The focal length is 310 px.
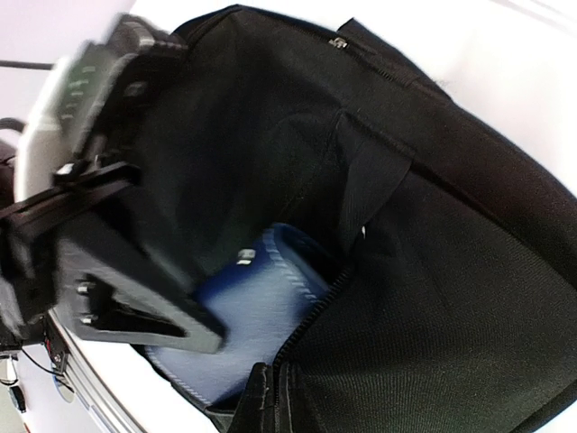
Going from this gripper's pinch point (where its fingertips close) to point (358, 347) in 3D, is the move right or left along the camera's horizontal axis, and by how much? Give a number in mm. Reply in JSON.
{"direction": "right", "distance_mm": 27}

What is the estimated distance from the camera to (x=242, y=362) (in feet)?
0.412

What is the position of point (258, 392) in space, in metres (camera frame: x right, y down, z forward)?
(-0.006, 0.046, 0.073)

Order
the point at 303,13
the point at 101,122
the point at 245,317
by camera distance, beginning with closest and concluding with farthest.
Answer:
the point at 101,122, the point at 245,317, the point at 303,13

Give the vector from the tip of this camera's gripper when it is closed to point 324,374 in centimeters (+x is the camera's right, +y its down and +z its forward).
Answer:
(1.3, 0.7, 1.1)

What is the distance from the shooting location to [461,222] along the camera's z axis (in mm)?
128

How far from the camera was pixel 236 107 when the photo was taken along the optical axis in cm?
21.4

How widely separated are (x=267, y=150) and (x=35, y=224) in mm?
146

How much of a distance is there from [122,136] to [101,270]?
2.24 inches

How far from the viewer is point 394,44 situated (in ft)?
0.887

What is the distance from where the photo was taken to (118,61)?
0.267 feet

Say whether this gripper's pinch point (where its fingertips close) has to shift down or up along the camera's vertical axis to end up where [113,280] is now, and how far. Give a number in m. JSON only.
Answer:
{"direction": "up", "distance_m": 0.026}

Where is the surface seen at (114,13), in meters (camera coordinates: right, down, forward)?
(-0.336, -0.409, 0.470)

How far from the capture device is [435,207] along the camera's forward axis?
0.443 feet

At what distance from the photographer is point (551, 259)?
10.8 cm

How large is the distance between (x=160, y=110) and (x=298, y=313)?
0.207 m

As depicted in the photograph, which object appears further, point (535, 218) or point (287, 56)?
point (287, 56)

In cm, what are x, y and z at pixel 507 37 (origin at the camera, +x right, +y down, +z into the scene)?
(23.0, -18.4, 22.2)

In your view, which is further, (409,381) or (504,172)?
(504,172)

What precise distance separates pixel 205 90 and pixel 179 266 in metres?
0.155

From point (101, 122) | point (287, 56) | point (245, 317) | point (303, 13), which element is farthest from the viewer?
point (303, 13)

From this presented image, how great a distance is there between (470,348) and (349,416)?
0.187 ft

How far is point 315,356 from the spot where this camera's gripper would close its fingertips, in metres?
0.016

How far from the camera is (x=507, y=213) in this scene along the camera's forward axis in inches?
4.80

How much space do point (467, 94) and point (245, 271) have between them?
10.26 inches

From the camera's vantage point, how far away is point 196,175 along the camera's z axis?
0.745ft

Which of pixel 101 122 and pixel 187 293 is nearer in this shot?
pixel 101 122
